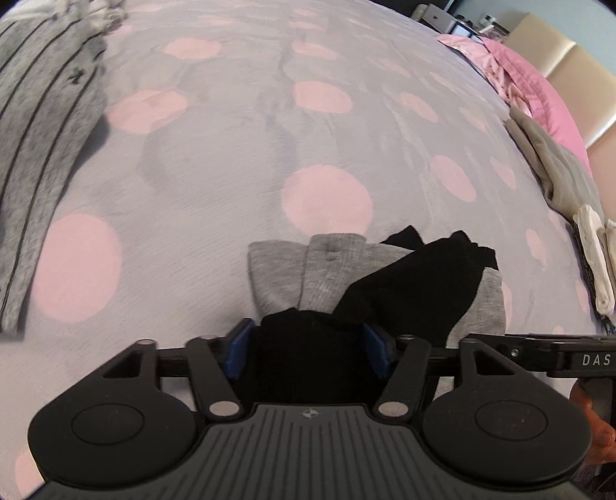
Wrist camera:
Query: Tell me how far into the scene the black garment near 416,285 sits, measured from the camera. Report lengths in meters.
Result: 0.168 meters
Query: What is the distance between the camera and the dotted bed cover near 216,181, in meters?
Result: 0.192 meters
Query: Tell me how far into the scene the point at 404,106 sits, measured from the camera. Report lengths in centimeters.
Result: 35.6 centimeters
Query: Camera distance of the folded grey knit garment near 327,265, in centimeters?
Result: 15.6 centimeters
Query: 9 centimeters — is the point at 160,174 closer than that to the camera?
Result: no
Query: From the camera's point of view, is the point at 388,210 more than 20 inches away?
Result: no
